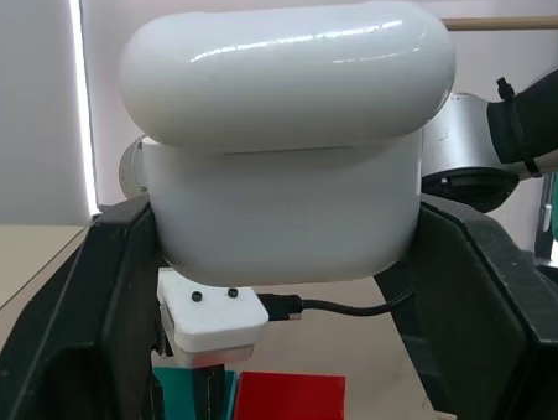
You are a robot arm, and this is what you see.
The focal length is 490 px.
[request] How far away does the case located at (285,195) sit from the point where this was shot? In meters, please.
[reply] 0.086
[request] Is the separation between the surface at (74,37) and the camera under 1.9 m? (Y/N)
[reply] Y
[request] Not the pixel distance, the real one: how far is the case located at (285,195) from the surface at (374,169)? In meters, please.
[reply] 0.016
[request] How far does the camera sit from the surface at (411,358)? In meters, please.
[reply] 0.412
[request] How far away does the surface at (146,41) sit from the point where this was shot? In meters, please.
[reply] 0.070
[request] How far off is the surface at (338,197) from whoever took this picture? In meters, please.
[reply] 0.087
